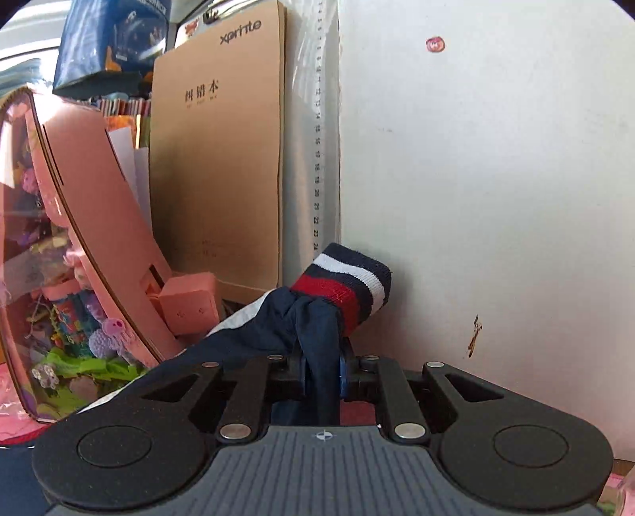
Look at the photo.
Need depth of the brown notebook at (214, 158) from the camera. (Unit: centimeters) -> 23.5 cm
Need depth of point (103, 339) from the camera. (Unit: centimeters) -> 14.4 cm
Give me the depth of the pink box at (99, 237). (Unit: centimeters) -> 13.3 cm
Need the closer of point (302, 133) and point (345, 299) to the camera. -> point (345, 299)
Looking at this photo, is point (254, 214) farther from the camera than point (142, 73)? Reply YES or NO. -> NO
